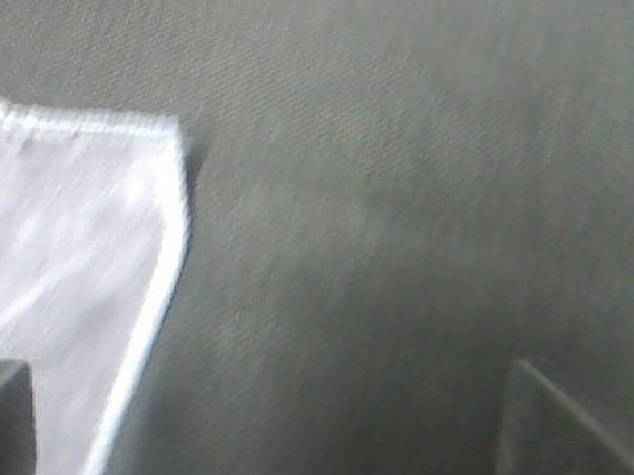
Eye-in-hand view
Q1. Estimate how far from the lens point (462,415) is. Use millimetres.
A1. about 213 millimetres

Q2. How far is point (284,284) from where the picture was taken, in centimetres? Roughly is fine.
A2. about 22 centimetres

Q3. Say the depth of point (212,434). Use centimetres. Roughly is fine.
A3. about 20 centimetres

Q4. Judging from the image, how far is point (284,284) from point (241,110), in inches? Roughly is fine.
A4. about 2 inches

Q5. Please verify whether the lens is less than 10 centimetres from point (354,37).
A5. no

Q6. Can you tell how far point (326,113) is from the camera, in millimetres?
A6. about 242 millimetres

